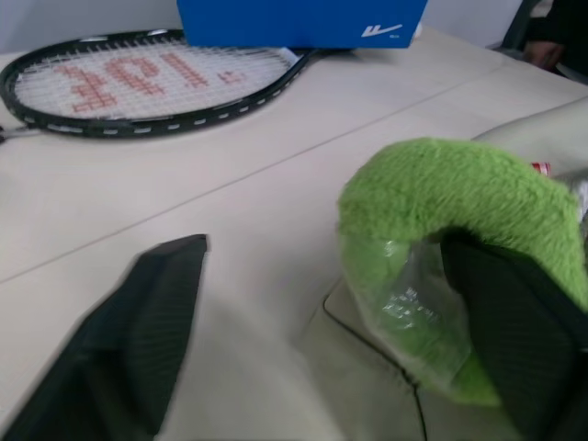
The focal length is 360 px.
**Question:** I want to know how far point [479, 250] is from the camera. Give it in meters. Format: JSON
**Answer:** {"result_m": 0.085}

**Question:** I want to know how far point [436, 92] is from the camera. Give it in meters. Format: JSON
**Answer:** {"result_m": 0.481}

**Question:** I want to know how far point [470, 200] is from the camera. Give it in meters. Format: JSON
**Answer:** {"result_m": 0.086}

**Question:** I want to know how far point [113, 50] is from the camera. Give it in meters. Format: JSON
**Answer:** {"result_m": 0.455}

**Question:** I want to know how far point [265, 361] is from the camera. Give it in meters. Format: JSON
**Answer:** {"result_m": 0.200}

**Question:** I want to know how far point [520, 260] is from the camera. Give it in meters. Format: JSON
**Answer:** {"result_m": 0.077}

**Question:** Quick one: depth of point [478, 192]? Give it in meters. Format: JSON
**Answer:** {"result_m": 0.085}

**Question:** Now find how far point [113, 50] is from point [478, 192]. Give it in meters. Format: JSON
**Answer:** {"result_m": 0.506}

